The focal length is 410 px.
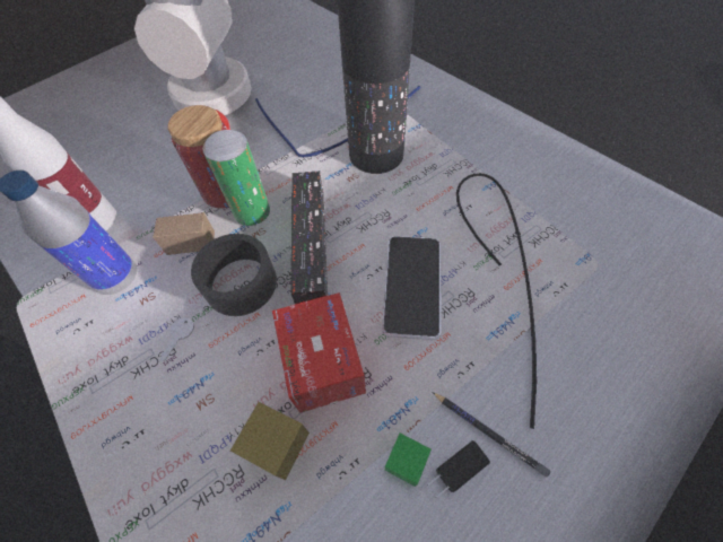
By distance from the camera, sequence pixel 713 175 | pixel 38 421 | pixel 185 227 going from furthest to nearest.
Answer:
pixel 713 175
pixel 38 421
pixel 185 227

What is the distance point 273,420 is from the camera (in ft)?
1.332

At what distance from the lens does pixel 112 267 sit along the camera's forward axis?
516mm

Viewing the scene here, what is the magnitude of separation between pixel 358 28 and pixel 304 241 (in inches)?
9.86

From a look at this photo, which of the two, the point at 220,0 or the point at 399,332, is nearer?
the point at 399,332

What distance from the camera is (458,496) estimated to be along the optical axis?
0.412m

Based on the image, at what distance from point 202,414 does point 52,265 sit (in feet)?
1.063

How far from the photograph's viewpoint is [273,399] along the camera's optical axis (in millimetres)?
468

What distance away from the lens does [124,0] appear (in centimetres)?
223.3

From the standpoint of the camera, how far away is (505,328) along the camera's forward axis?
1.648 ft

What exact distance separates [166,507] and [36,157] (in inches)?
16.52

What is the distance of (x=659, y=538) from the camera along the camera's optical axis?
53.3 cm

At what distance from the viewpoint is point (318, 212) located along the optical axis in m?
0.549

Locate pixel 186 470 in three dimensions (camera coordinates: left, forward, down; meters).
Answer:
(0.183, 0.432, 0.209)

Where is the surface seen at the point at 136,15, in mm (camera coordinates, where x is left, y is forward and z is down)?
(1175, 2149, -1334)

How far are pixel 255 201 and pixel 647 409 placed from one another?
0.528 meters

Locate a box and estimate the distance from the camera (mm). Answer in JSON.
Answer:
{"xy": [307, 237], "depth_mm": 529}

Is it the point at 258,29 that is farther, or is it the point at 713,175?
the point at 713,175

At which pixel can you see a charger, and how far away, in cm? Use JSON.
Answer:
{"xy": [462, 466], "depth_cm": 40.4}
